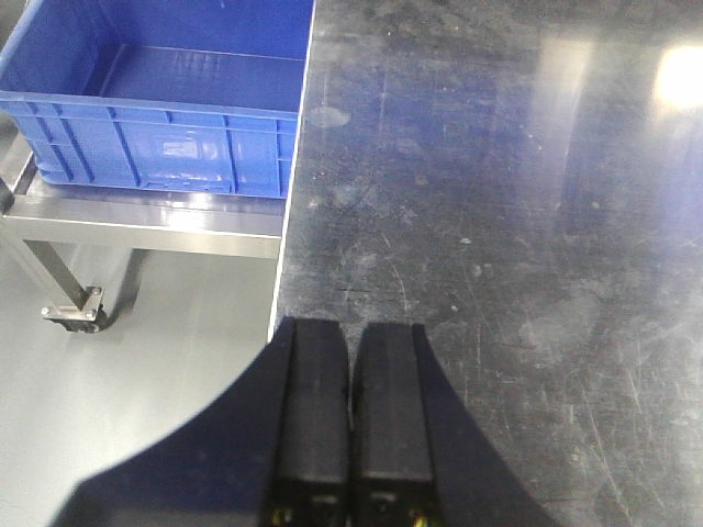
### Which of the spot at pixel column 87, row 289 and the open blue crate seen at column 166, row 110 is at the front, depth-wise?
the open blue crate seen at column 166, row 110

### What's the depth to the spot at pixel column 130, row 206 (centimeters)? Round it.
77 cm

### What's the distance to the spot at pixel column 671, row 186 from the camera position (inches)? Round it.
13 in

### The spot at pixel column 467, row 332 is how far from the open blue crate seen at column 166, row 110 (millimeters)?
509 mm

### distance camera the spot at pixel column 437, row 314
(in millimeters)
261 mm

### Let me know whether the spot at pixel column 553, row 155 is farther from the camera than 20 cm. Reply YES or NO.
YES

